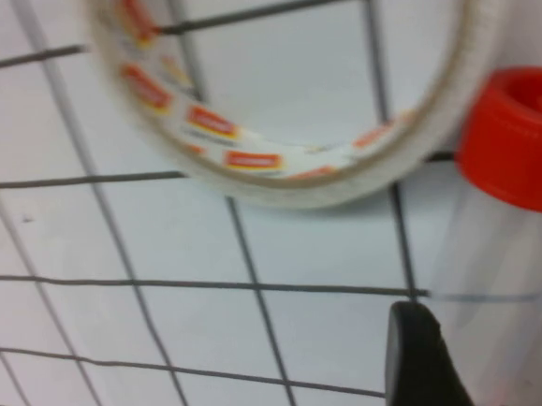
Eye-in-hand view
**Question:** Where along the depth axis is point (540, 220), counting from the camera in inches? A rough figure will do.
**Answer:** 5 inches

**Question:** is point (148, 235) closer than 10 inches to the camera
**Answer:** yes

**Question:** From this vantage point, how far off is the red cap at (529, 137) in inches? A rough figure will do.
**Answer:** 4 inches

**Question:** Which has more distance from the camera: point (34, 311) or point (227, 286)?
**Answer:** point (34, 311)

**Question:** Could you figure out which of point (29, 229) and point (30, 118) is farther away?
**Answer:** point (29, 229)

